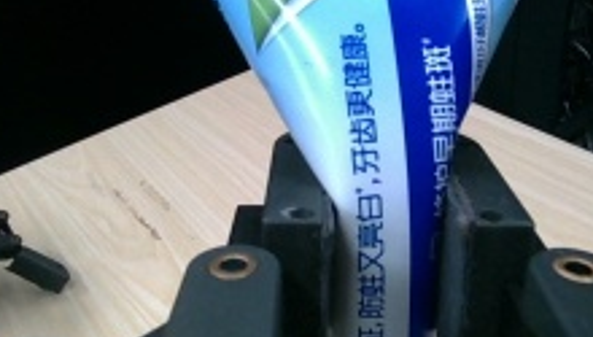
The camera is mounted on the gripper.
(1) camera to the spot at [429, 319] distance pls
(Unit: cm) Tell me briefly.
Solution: Close to 8.8 cm.
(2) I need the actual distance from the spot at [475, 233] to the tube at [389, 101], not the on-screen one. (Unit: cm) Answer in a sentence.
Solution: I'd say 2.1 cm.
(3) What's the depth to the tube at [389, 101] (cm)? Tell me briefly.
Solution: Maybe 7.9 cm.
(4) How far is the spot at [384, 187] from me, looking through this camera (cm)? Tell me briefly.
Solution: Around 8.1 cm.
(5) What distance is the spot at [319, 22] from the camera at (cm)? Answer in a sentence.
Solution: The depth is 7.7 cm.
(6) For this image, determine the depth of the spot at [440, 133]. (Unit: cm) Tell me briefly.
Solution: Depth: 8.1 cm.
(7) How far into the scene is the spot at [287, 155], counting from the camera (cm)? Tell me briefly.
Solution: About 9.3 cm from the camera.
